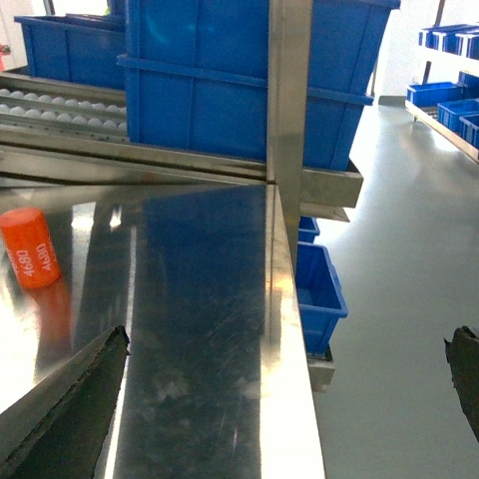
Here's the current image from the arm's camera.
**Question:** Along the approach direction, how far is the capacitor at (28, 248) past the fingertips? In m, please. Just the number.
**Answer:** 0.297

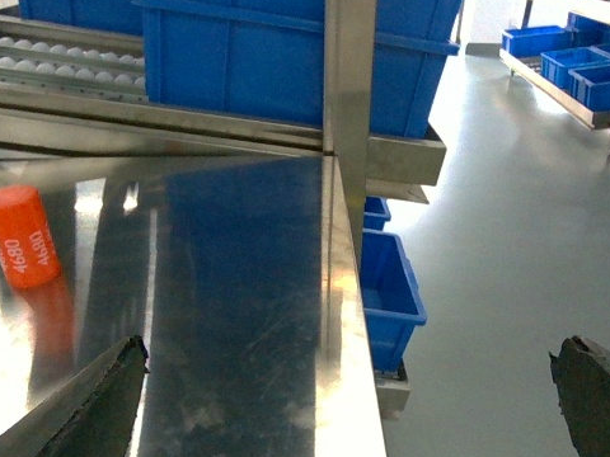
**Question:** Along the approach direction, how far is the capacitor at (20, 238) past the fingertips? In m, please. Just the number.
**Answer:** 0.298

